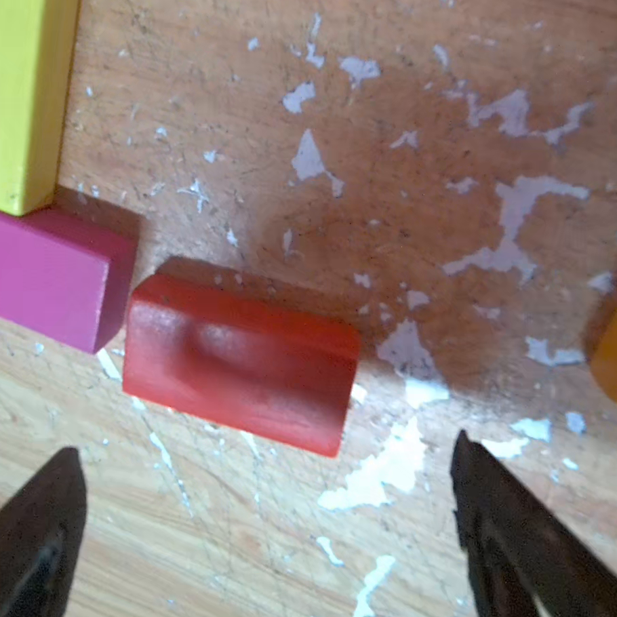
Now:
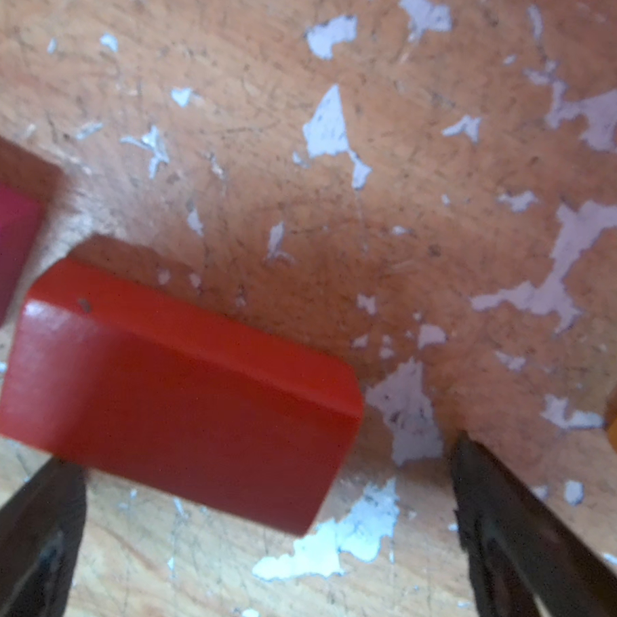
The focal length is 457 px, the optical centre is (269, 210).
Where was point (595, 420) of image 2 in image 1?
[577, 356]
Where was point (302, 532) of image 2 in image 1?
[338, 460]
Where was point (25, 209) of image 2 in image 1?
[125, 245]
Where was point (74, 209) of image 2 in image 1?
[156, 241]
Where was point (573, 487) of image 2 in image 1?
[574, 418]
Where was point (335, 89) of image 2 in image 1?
[308, 131]
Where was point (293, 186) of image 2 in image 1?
[292, 203]
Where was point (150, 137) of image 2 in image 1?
[195, 186]
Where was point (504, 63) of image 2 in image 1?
[424, 89]
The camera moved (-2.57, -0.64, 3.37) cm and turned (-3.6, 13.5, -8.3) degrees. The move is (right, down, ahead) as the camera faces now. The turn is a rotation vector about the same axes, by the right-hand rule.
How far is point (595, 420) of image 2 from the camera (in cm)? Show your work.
In image 1: (577, 356)
Lens distortion: small, but non-square pixels can throw off triangulation
Depth by eye ≈ 9.6 cm
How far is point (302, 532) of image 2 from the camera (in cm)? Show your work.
In image 1: (338, 460)
Lens distortion: small, but non-square pixels can throw off triangulation
Depth by eye ≈ 8.6 cm
